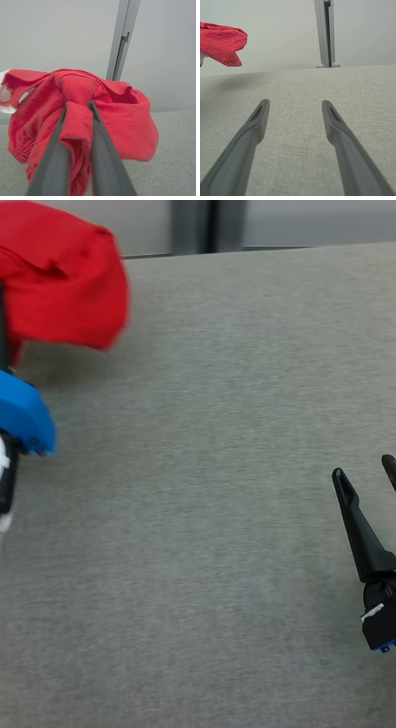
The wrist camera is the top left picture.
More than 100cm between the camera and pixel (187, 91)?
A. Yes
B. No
B.

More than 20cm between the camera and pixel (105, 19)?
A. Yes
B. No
A.

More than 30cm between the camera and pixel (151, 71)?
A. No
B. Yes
B.

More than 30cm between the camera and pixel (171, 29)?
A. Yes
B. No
A.

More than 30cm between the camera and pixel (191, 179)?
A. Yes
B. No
B.

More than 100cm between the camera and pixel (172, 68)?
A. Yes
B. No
B.

